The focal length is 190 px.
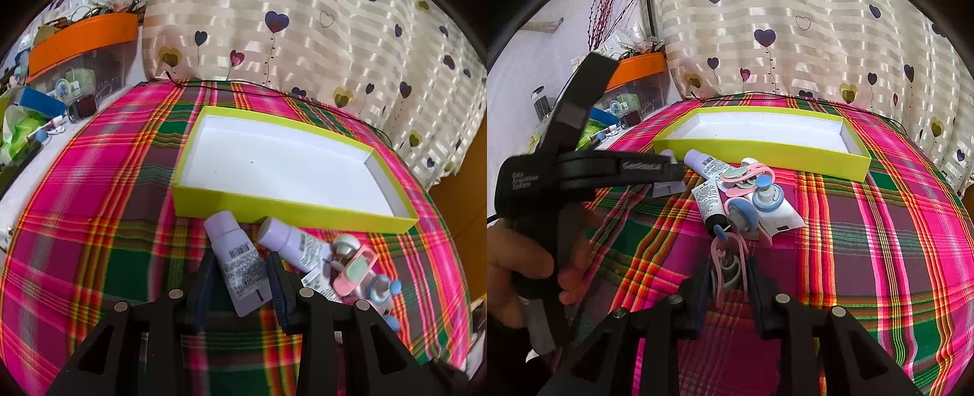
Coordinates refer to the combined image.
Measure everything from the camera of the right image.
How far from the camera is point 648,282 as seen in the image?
12.2 cm

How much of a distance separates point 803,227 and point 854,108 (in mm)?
553

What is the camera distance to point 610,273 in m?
0.129

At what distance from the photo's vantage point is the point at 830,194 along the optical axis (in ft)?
0.559

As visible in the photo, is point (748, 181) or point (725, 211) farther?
point (748, 181)

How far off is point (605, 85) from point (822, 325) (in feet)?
0.527

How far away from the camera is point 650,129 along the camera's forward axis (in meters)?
0.386

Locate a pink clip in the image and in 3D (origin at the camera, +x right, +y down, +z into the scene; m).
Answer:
[729,262], at (0.000, 0.029, 0.109)

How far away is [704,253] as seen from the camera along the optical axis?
13.6cm

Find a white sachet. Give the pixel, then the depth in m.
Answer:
(779,217), 0.149 m

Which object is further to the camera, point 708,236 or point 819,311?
point 708,236

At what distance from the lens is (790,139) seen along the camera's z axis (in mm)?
250

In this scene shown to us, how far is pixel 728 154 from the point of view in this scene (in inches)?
8.10

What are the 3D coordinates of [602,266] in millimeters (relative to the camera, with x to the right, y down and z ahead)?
(-112, 48, 133)

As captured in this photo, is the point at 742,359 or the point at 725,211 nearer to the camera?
the point at 742,359

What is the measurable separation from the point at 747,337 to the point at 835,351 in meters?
0.063

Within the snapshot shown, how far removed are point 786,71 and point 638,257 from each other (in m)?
0.609

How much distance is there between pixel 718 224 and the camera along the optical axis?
4.88 inches

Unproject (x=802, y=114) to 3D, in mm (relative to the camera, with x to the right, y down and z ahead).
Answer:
(124, -166, 265)

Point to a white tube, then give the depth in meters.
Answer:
(709,204), 0.140 meters
